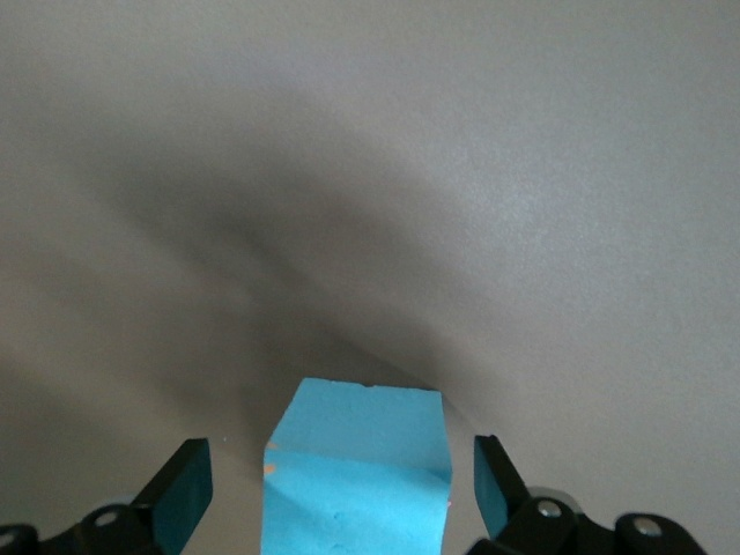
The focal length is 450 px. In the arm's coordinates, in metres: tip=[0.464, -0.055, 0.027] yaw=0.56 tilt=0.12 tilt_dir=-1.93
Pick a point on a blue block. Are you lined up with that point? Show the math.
Blue block: pixel (359, 467)
Where the gripper would land: (343, 442)
Offset right in the picture: about 0.009 m
Offset up in the picture: about 0.006 m (measured parallel to the ground, though from here the point appears below the landing spot)
Picture right, in the arm's axes = (cos(yaw), sin(yaw)) = (cos(0.56), sin(0.56)) = (0.847, 0.531)
Picture up, in the arm's axes = (-sin(yaw), cos(yaw)) = (-0.531, 0.847)
Move = offset right * picture right + offset up * picture up = 0.009 * (0.847, 0.531) + 0.006 * (-0.531, 0.847) = (0.004, 0.010) m
New position = tip + move = (0.464, -0.055) + (0.004, 0.010) = (0.468, -0.045) m
Distance to move = sqrt(0.004^2 + 0.010^2) = 0.011 m
Lined up (within 0.02 m)? 0.011 < 0.02, so yes
